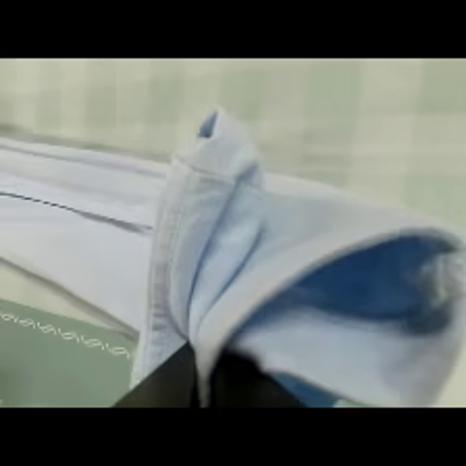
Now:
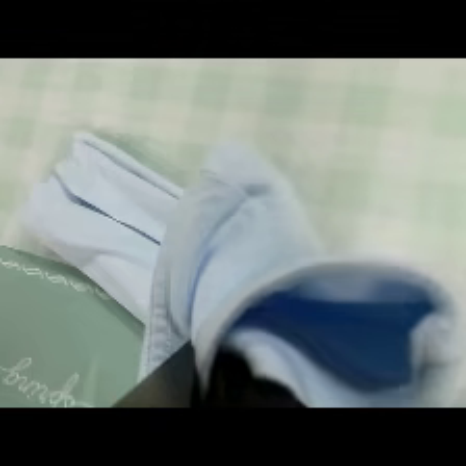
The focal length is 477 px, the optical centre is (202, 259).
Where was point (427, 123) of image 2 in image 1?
[405, 98]
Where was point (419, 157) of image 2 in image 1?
[398, 144]
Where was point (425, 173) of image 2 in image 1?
[408, 165]
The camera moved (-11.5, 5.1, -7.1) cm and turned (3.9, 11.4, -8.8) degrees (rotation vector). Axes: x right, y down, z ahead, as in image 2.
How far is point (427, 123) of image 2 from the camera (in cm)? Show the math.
Match in image 1: (405, 98)
Lens distortion: small
Without the rotation = (405, 98) rotated by (-3.9, -11.4, 8.8) degrees = (316, 165)
Parallax in x = 316 - 427 = -111 px
Pixels from centre = 316 - 202 = 114 px
Depth = (focal length * move right - pixels from centre * move ahead) / parallax = (477 * (-11.5) - 114 * (-7.1)) / (-111) = (-5485.5 - (-809.4)) / (-111) = -4676.1 / (-111) = 42.1 cm
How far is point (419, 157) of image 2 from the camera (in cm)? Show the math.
Match in image 1: (398, 144)
Lens distortion: small
Without the rotation = (398, 144) rotated by (-3.9, -11.4, 8.8) degrees = (304, 206)
Parallax in x = 304 - 419 = -115 px
Pixels from centre = 304 - 202 = 102 px
Depth = (focal length * move right - pixels from centre * move ahead) / parallax = (477 * (-11.5) - 102 * (-7.1)) / (-115) = (-5485.5 - (-724.2)) / (-115) = -4761.3 / (-115) = 41.4 cm
